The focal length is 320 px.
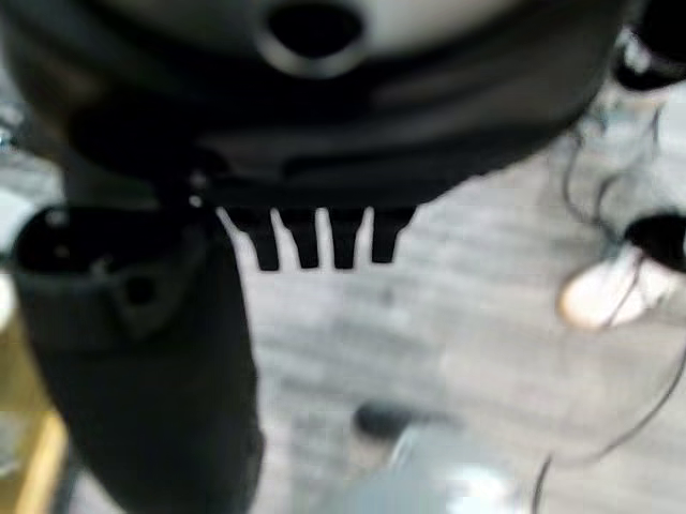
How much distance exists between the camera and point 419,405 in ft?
1.85

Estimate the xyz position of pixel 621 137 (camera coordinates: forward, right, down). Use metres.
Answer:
(0.595, 0.525, -0.245)

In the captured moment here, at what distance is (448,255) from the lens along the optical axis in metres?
0.60

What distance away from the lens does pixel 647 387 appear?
0.51 meters

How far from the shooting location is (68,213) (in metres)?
0.07

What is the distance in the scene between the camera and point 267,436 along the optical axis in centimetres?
59.5

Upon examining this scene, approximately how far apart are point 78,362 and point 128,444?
3.2 centimetres

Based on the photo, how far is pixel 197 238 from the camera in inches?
3.08

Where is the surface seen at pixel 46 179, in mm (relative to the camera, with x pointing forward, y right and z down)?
(798, -742, -223)

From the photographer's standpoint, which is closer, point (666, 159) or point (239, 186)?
point (239, 186)

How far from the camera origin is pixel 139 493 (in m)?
0.10

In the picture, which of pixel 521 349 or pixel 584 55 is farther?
pixel 521 349

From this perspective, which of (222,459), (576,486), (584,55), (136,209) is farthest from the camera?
(576,486)

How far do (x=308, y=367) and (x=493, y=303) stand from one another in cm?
36.1

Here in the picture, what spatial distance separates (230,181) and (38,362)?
0.06 meters

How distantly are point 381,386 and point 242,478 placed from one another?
1.677ft

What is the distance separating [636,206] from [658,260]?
12.2 centimetres

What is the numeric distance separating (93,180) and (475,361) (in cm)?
59.9

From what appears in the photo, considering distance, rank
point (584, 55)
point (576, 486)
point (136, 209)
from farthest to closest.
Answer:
point (576, 486) → point (136, 209) → point (584, 55)

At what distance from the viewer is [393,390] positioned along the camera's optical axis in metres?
0.57

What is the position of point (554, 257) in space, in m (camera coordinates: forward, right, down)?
(0.573, 0.382, -0.019)

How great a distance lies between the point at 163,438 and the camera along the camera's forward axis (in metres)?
0.09

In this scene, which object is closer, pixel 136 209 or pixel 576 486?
pixel 136 209
